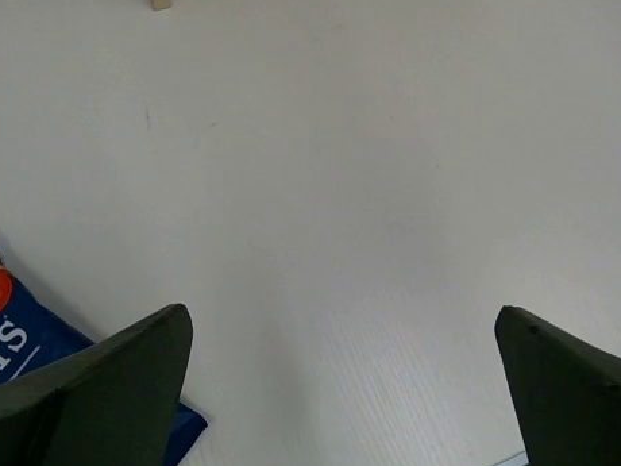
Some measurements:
In camera coordinates, the spot at pixel 524,146 has a depth of 40.8 cm.
Of the spot at pixel 157,81 and the spot at pixel 473,436, the one sitting further away is the spot at pixel 157,81.
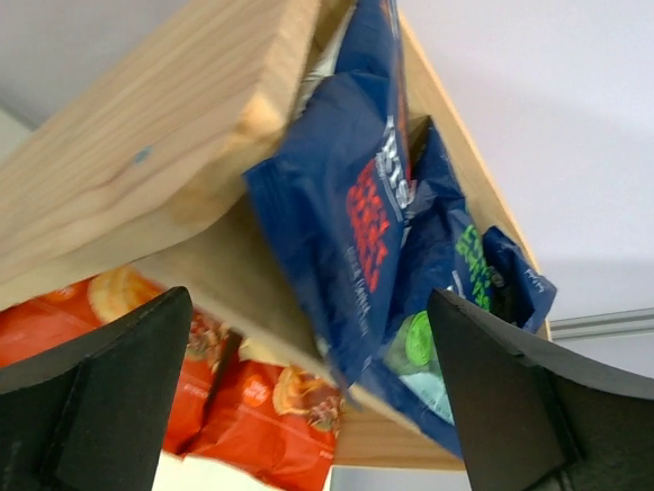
In camera coordinates, the spot at pixel 240,430 has a depth of 37.0 cm.
Of the spot at pixel 651,253 and the spot at pixel 439,38, the one sitting further away is the spot at pixel 651,253.
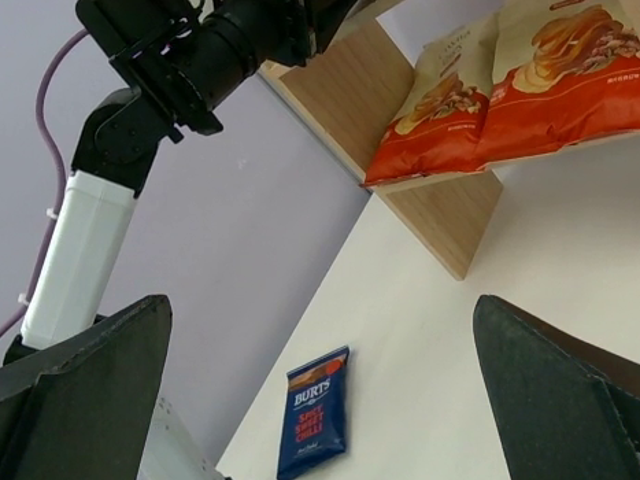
In camera coordinates, the spot at pixel 348,417 has a depth of 79.8 cm.
Of the spot at pixel 332,364 and the spot at pixel 592,255, the one sitting further away is the spot at pixel 332,364.
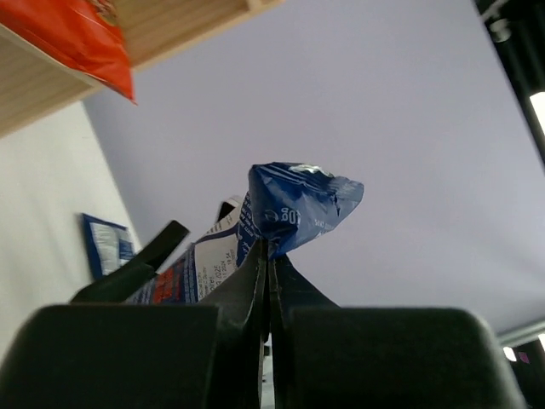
In camera coordinates, the spot at pixel 375,76 has a depth of 79.5 cm.
Of the spot at pixel 36,179 and the spot at pixel 301,30, the one sitting further away is the spot at pixel 301,30.
